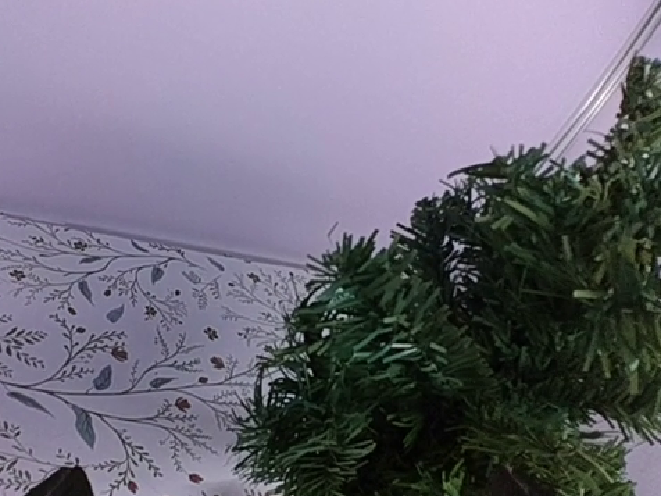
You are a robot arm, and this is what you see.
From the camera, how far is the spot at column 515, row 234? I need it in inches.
About 6.2 inches.
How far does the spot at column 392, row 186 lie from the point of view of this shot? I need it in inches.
It's about 29.3 inches away.
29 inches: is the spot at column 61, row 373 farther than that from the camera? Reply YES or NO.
NO
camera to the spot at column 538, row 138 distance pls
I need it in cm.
Somewhere near 85.5 centimetres.
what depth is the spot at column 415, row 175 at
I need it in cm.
Somewhere near 75.5 centimetres.
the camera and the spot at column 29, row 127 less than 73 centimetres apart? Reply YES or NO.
YES
